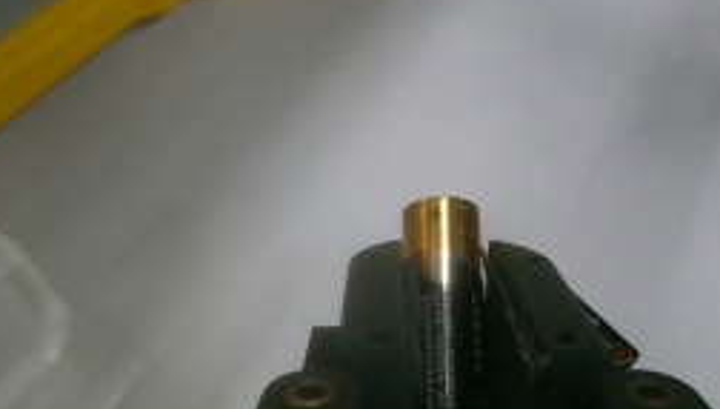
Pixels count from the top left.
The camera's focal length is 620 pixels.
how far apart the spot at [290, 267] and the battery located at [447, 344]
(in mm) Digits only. 109
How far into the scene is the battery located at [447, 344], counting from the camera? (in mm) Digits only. 89
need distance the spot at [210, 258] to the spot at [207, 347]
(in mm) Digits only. 28
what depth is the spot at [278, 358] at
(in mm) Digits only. 178
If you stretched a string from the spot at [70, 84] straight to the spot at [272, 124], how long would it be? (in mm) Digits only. 66
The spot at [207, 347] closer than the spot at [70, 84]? yep
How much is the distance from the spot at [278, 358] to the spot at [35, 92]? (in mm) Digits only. 109
